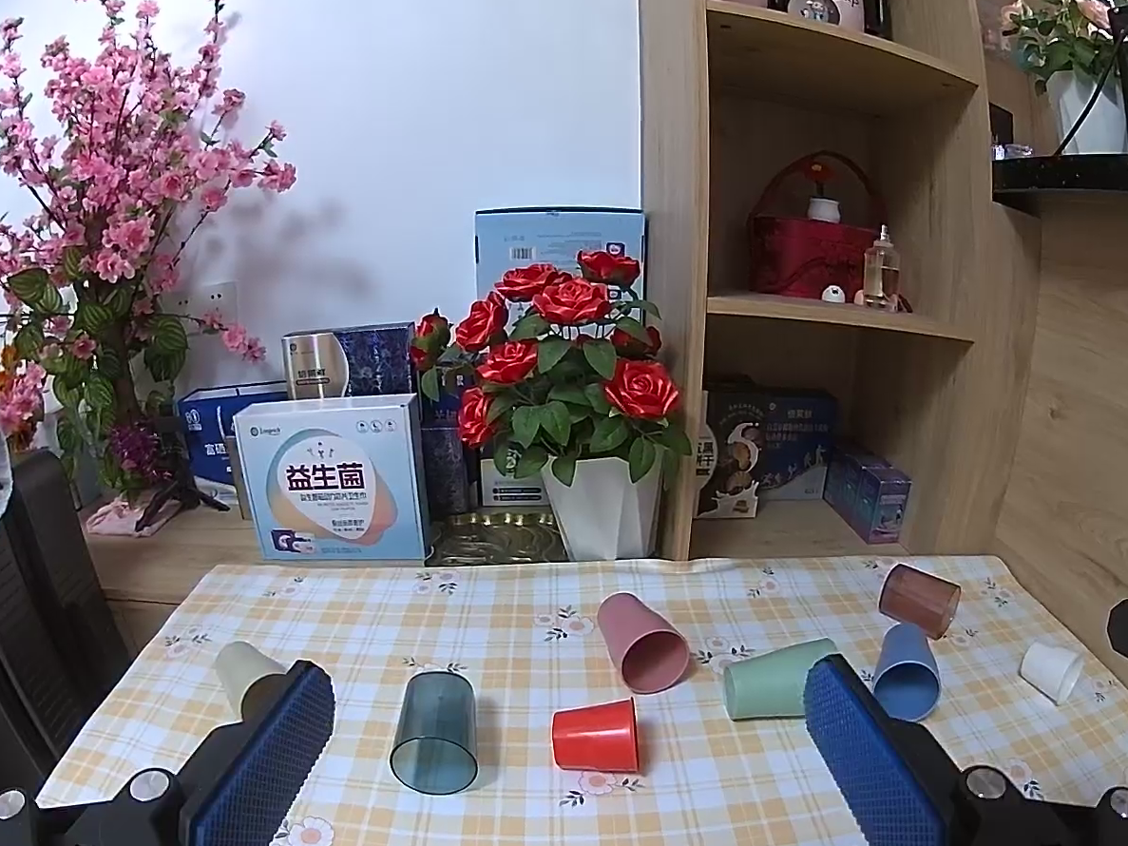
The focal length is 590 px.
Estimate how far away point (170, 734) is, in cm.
44.2
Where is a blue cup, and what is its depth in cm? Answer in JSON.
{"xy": [904, 683], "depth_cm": 49.7}
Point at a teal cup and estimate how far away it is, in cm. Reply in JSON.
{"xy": [761, 687], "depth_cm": 47.9}
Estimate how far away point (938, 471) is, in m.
0.756
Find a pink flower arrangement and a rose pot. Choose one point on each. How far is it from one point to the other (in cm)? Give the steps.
Pink flower arrangement: pixel (139, 160), depth ≈ 66.9 cm
Rose pot: pixel (603, 511), depth ≈ 73.2 cm
Offset in the image plane ≈ 96.7 cm
Depth offset = 73.2 - 66.9 = 6.3 cm
Straight-line distance = sqrt(offset in the image plane^2 + depth offset^2) = sqrt(96.7^2 + 6.3^2) = 96.9 cm
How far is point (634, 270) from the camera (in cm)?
65.6
